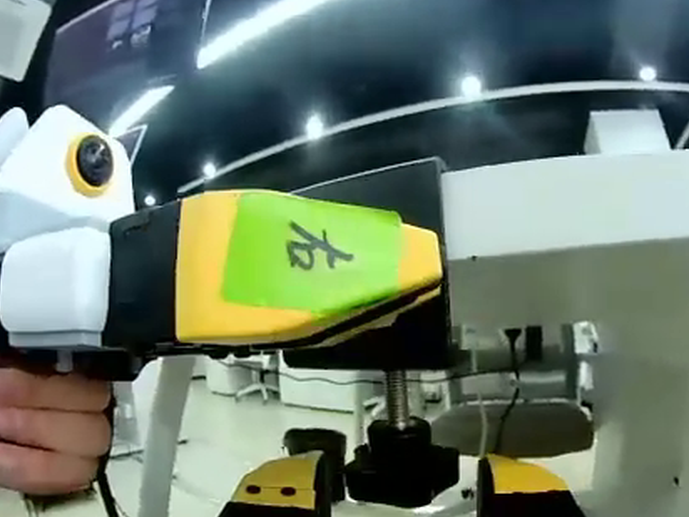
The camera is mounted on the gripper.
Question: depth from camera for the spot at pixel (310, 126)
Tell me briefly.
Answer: About 3.57 meters.

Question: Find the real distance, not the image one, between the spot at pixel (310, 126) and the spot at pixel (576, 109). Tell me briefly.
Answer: Straight line: 2.74 meters.

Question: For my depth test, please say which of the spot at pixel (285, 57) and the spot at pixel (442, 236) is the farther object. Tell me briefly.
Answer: That would be the spot at pixel (285, 57).

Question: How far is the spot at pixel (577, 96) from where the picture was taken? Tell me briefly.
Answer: 2.58 meters.

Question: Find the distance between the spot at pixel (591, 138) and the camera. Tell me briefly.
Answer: 2.64 meters, roughly.

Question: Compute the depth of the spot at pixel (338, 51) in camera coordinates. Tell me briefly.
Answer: 2.66 meters or so.

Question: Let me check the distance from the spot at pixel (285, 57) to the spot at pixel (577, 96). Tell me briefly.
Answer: Roughly 2.72 meters.

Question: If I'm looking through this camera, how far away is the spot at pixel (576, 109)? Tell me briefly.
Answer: 2.75 meters from the camera.

